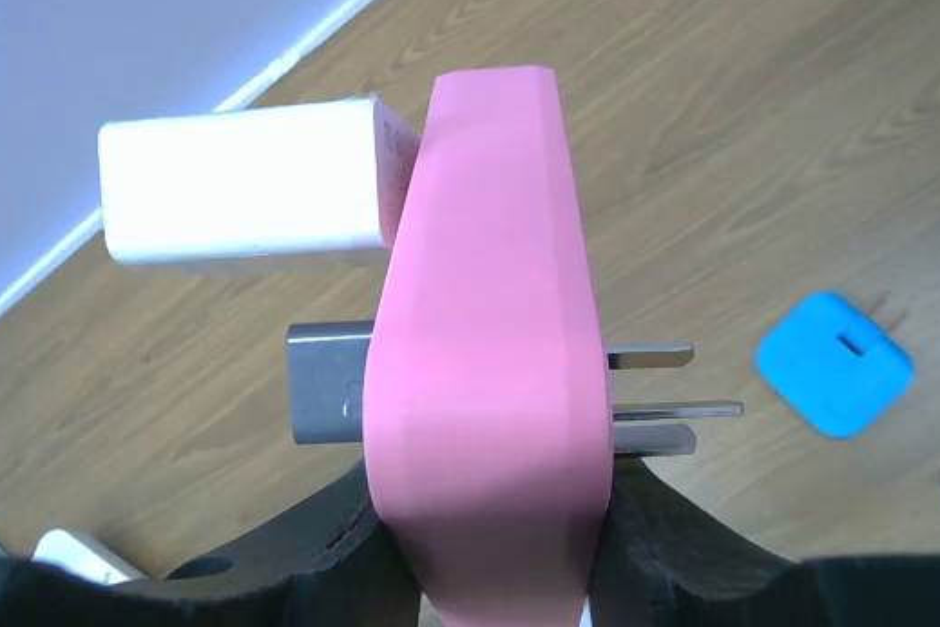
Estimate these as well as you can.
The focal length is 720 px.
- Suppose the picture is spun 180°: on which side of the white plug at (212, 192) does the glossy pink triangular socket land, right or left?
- left
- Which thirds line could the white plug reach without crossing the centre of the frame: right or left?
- left
